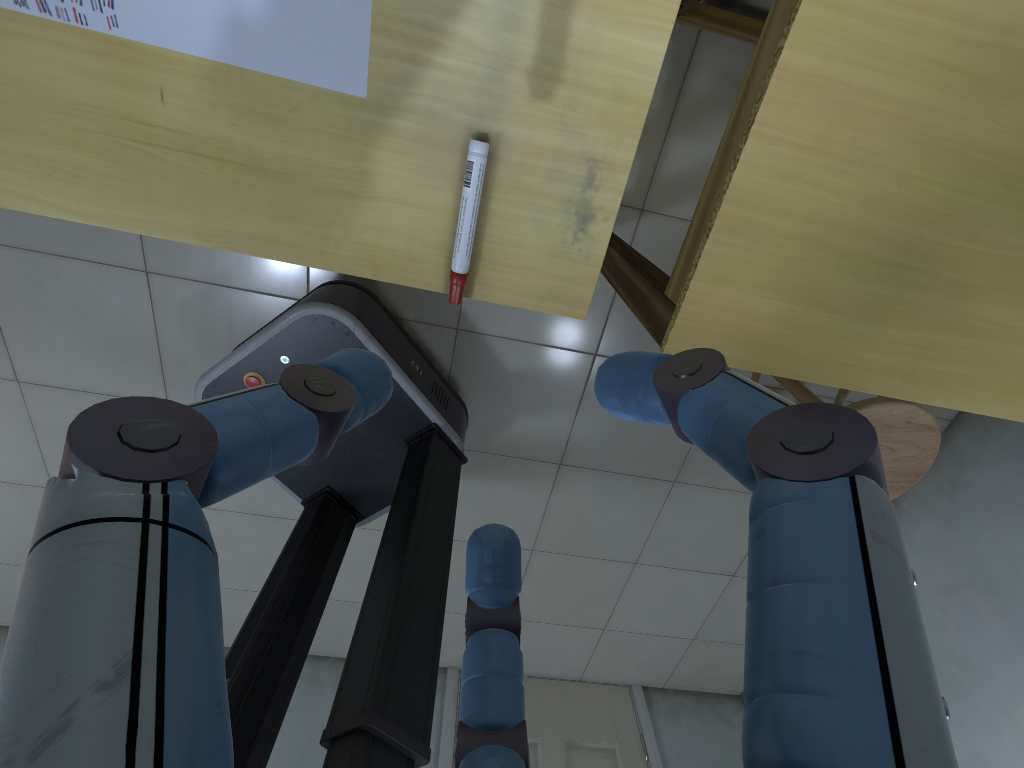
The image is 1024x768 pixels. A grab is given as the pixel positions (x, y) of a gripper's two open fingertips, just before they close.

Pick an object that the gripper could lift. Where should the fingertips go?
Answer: [[446, 222], [487, 231]]

